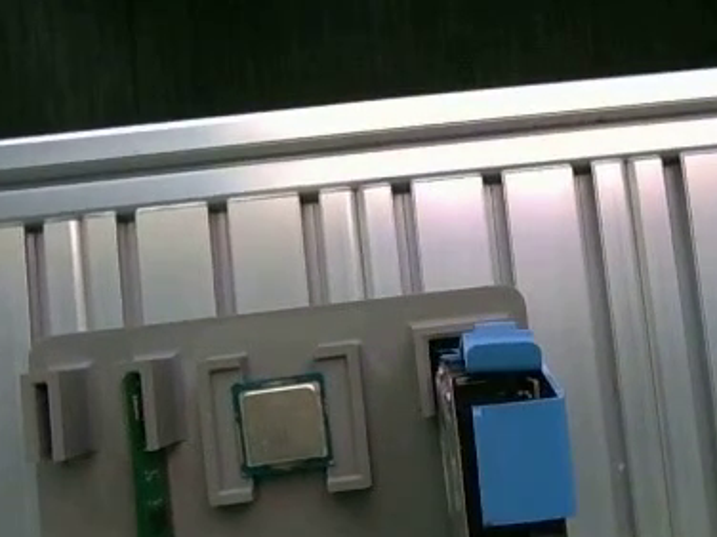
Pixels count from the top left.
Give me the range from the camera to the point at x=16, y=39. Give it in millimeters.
1188
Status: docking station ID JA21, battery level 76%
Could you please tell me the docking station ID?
The ID is JA21.
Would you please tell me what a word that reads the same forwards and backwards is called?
It is called a palindrome.
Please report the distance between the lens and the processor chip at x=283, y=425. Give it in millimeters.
303
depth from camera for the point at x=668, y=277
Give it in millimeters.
312
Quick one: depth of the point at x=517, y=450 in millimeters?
159
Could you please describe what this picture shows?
A grey holder with a processor chip, a green circuit board and a blue and black component sits on a grooved silver metal surface.
